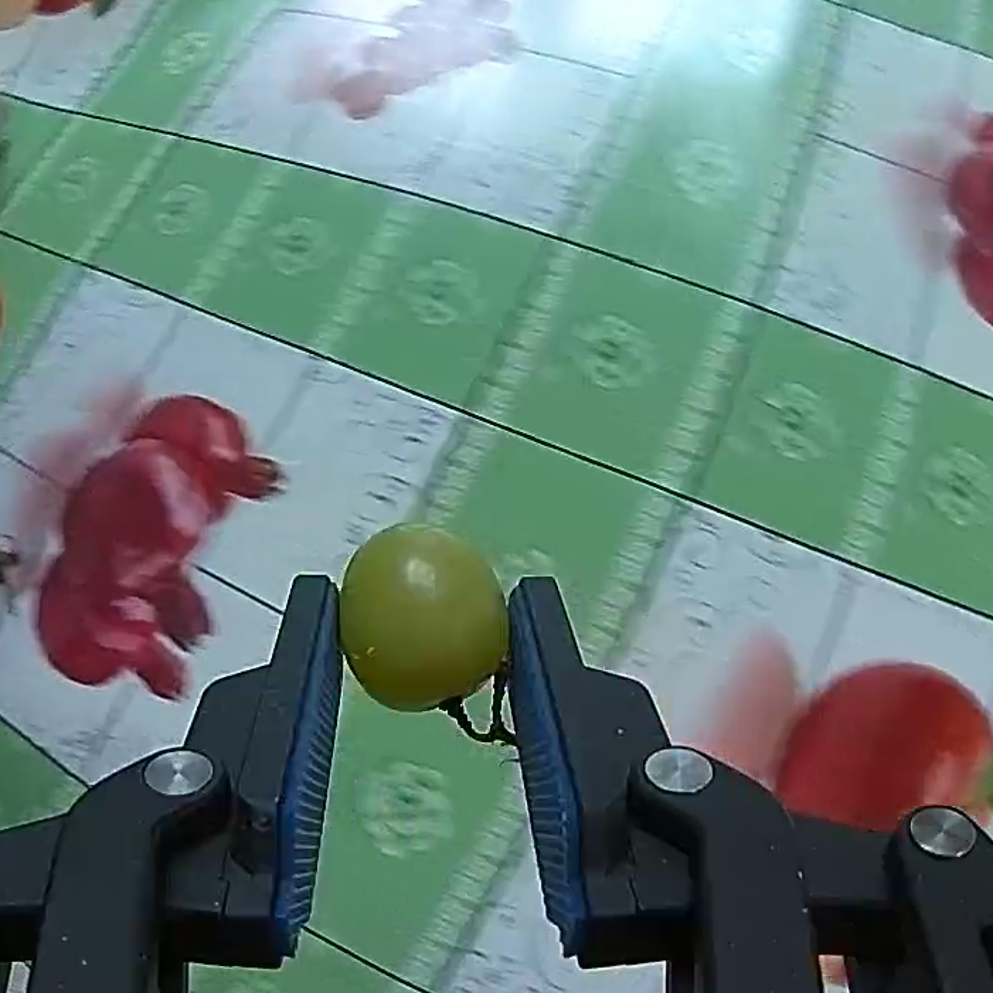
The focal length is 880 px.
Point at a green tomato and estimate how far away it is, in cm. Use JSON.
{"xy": [418, 602], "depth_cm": 11.0}
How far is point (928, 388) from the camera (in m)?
0.20
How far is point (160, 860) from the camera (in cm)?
6.8
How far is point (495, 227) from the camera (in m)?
0.25
